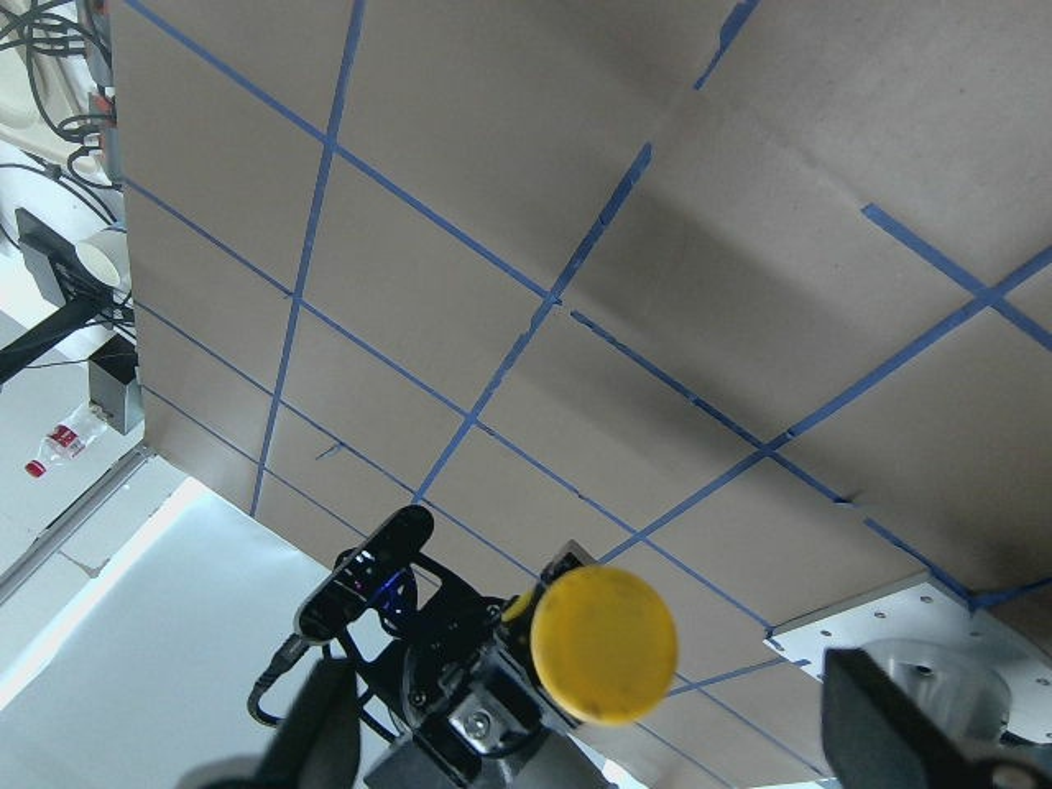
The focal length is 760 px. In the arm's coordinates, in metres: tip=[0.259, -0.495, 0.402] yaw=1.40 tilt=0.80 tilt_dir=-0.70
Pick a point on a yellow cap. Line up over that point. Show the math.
Yellow cap: at (604, 628)
Going straight down, the gripper lands at: (893, 24)
Error right in the image: about -0.012 m
Error up in the image: about -0.068 m
Image right, in the arm's axes = (cos(yaw), sin(yaw)) = (cos(1.40), sin(1.40)) = (0.170, 0.985)
Image up, in the arm's axes = (-sin(yaw), cos(yaw)) = (-0.985, 0.170)
Move = error right * image right + error up * image up = -0.012 * (0.170, 0.985) + (-0.068) * (-0.985, 0.170) = (0.065, -0.023) m
Goal = tip + move = (0.259, -0.495) + (0.065, -0.023) = (0.324, -0.518) m
Distance to move = sqrt(0.065^2 + (-0.023)^2) = 0.069 m
Already lined up (within 0.02 m)? 0.069 >= 0.02, so no
